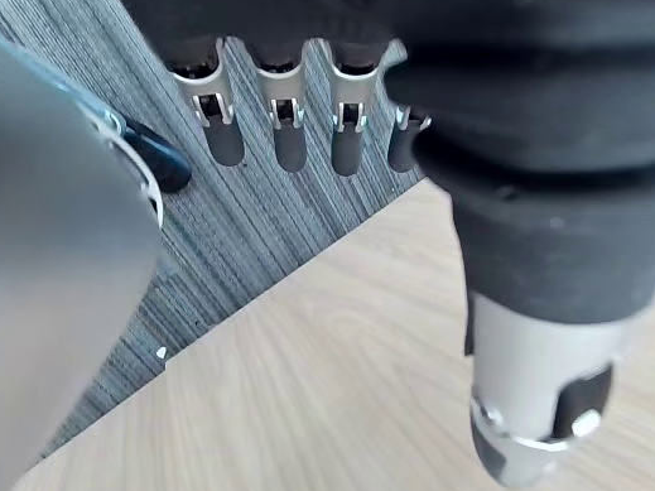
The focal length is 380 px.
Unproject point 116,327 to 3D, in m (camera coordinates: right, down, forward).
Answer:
(-0.070, 0.027, 0.131)

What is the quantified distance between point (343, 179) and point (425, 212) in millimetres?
159

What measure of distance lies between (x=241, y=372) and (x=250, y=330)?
8.6 centimetres

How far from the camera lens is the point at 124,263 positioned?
12.9 cm

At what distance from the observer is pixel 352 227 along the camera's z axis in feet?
2.35

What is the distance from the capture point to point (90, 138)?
125 millimetres

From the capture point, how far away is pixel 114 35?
0.52 metres

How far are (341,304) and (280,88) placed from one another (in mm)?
427

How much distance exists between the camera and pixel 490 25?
40 mm

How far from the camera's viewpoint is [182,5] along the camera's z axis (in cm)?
6.6

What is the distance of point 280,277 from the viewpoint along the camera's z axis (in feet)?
2.21

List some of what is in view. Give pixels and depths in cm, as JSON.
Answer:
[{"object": "striped carpet", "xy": [240, 237], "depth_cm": 63.2}]

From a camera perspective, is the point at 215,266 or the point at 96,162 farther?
the point at 215,266

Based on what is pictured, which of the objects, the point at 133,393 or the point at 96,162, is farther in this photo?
the point at 133,393

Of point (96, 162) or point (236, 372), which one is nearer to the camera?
point (96, 162)

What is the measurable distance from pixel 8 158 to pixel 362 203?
25.41 inches

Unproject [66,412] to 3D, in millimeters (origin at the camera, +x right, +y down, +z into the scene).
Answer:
(-78, 50, 119)

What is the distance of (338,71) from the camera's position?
133mm
